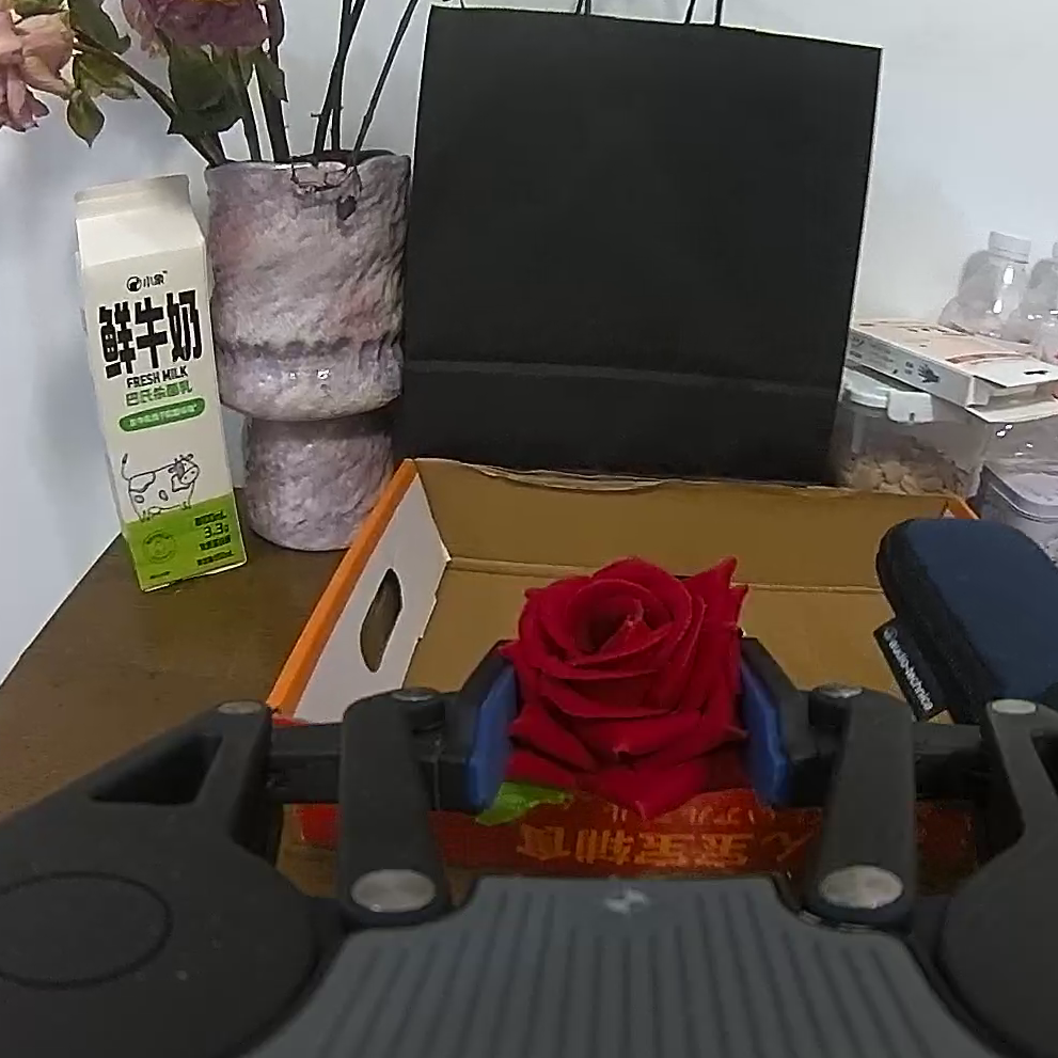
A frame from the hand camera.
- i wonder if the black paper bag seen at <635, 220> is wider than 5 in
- yes
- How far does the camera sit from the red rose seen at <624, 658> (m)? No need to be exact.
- 0.13 m or so.
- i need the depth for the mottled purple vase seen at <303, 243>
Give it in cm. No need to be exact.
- Maybe 38 cm.
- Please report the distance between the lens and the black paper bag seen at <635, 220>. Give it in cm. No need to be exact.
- It's 41 cm away.
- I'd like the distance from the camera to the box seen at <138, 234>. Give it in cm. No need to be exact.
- About 35 cm from the camera.
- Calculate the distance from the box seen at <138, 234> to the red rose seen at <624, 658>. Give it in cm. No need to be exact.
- That's roughly 37 cm.
